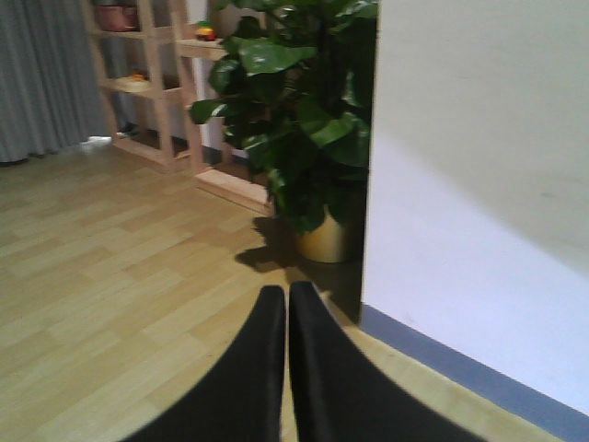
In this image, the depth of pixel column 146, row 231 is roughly 2.208 metres.
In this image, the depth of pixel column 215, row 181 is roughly 2.614 metres.
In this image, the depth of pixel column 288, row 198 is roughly 1.646 metres.
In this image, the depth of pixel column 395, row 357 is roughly 1.436 metres.
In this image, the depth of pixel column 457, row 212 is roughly 1.132 metres.
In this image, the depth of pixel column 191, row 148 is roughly 2.743 metres.
